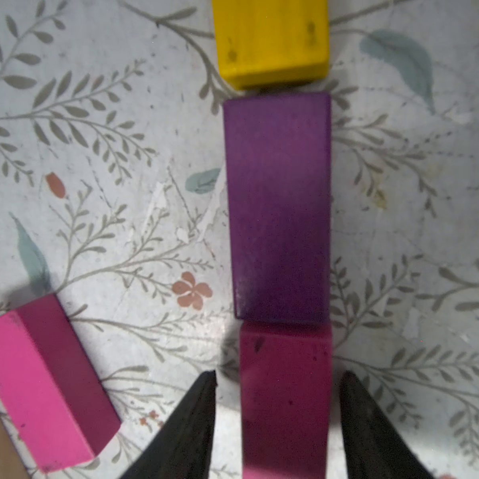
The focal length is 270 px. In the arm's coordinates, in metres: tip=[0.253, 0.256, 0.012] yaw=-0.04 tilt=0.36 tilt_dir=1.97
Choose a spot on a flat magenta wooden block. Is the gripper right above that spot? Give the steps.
Flat magenta wooden block: pixel (286, 393)
Going straight down, the gripper lands at: (281, 388)
Offset right in the image: about 0.004 m
Offset up in the image: about 0.007 m
Image right, in the arm's axes = (cos(yaw), sin(yaw)) = (cos(-0.04), sin(-0.04)) = (0.999, -0.040)
Image up, in the arm's axes = (-sin(yaw), cos(yaw)) = (0.040, 0.999)
Move = offset right * image right + offset up * image up = 0.004 * (0.999, -0.040) + 0.007 * (0.040, 0.999) = (0.004, 0.007) m
Target = tip + move = (0.253, 0.256) + (0.004, 0.007) = (0.257, 0.263) m
Distance to move = sqrt(0.004^2 + 0.007^2) = 0.008 m
Lined up (within 0.02 m)? 0.008 < 0.02, so yes
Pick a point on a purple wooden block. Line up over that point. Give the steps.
Purple wooden block: pixel (278, 207)
Going straight down, the gripper lands at: (281, 388)
Offset right in the image: about 0.001 m
Offset up in the image: about 0.060 m
Image right, in the arm's axes = (cos(yaw), sin(yaw)) = (cos(-0.04), sin(-0.04)) = (0.999, -0.040)
Image up, in the arm's axes = (-sin(yaw), cos(yaw)) = (0.040, 0.999)
Move = offset right * image right + offset up * image up = 0.001 * (0.999, -0.040) + 0.060 * (0.040, 0.999) = (0.003, 0.060) m
Target = tip + move = (0.253, 0.256) + (0.003, 0.060) = (0.256, 0.316) m
Distance to move = sqrt(0.003^2 + 0.060^2) = 0.060 m
Lined up before moving (within 0.02 m)? 0.060 >= 0.02, so no
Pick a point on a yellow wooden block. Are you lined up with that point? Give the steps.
Yellow wooden block: pixel (272, 41)
Going straight down, the gripper lands at: (281, 388)
Offset right in the image: about -0.001 m
Offset up in the image: about 0.098 m
Image right, in the arm's axes = (cos(yaw), sin(yaw)) = (cos(-0.04), sin(-0.04)) = (0.999, -0.040)
Image up, in the arm's axes = (-sin(yaw), cos(yaw)) = (0.040, 0.999)
Move = offset right * image right + offset up * image up = -0.001 * (0.999, -0.040) + 0.098 * (0.040, 0.999) = (0.003, 0.098) m
Target = tip + move = (0.253, 0.256) + (0.003, 0.098) = (0.256, 0.354) m
Distance to move = sqrt(0.003^2 + 0.098^2) = 0.098 m
Lined up (within 0.02 m)? 0.098 >= 0.02, so no
